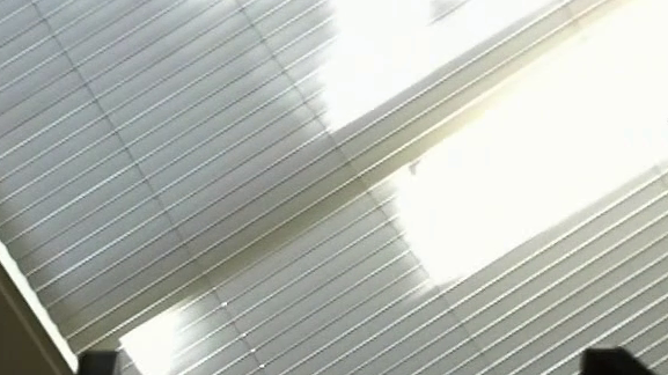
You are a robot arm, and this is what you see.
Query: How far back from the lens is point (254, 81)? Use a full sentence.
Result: From the viewpoint of this photo, point (254, 81) is 973 mm away.
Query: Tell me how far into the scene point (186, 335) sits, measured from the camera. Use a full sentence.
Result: Along the camera's viewing axis, point (186, 335) is 946 mm out.
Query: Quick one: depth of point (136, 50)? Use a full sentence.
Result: The image puts point (136, 50) at a depth of 944 mm.
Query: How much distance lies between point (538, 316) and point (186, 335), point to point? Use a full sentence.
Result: A straight line from point (538, 316) to point (186, 335) would be 413 mm long.
